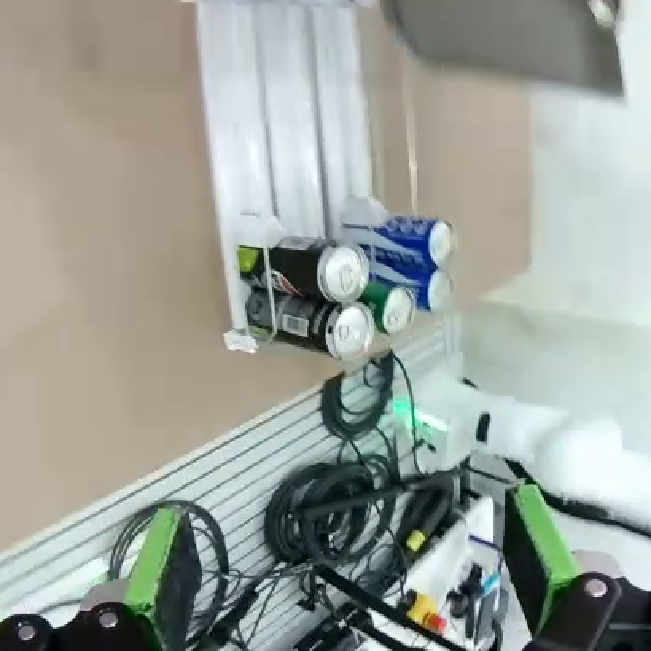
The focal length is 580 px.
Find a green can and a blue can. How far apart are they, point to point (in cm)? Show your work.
Green can: at (390, 303), depth ≈ 56.7 cm
Blue can: at (422, 242), depth ≈ 60.3 cm
Gap in the image plane ≈ 7.5 cm
Depth gap = 60.3 − 56.7 = 3.6 cm
Distance = √(gap in the image plane² + depth gap²) = √(7.5² + 3.6²) = 8.3 cm
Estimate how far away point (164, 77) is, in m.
0.48
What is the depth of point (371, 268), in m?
0.67
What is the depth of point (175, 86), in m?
0.49
